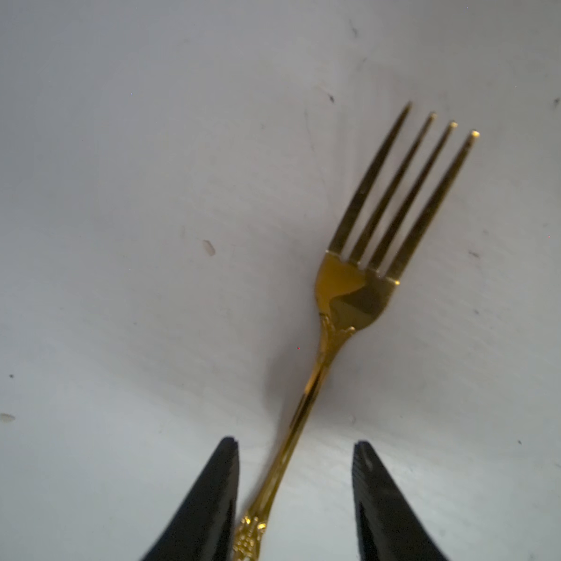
[request] How far off are the gripper fingertips from the gold fork seen at 360,286 (cm)? Tell me briefly.
[reply] Around 5.3 cm to the gold fork seen at 360,286.
